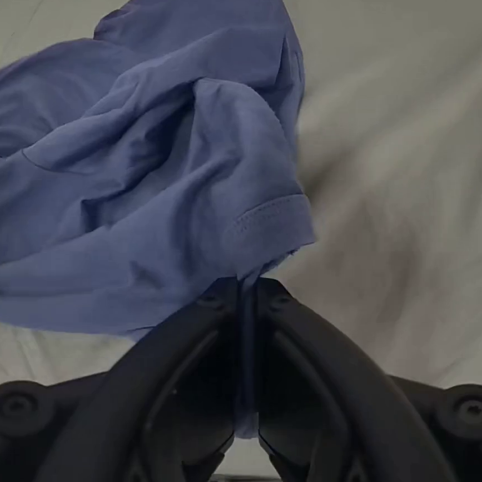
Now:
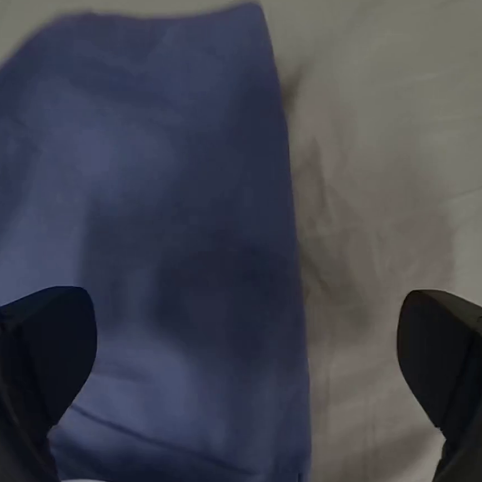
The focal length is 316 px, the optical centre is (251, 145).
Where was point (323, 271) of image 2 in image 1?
[292, 10]
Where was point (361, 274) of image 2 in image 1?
[307, 9]
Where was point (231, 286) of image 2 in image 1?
[257, 17]
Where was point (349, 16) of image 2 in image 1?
out of view
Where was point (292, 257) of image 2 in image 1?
[279, 9]
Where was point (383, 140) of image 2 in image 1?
out of view
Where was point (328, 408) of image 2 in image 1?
[302, 42]
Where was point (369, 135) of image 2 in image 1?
out of view
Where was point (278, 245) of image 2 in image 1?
[274, 7]
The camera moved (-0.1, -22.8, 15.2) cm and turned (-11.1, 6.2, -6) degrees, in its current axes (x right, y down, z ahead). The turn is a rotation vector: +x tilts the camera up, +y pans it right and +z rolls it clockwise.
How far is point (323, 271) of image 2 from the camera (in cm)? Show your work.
Same point in image 1: (292, 10)
Lens distortion: too large to triangulate
Depth by eye ≈ 11.0 cm
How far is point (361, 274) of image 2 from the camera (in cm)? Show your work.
Same point in image 1: (307, 9)
Lens distortion: too large to triangulate
Depth by eye ≈ 10.8 cm
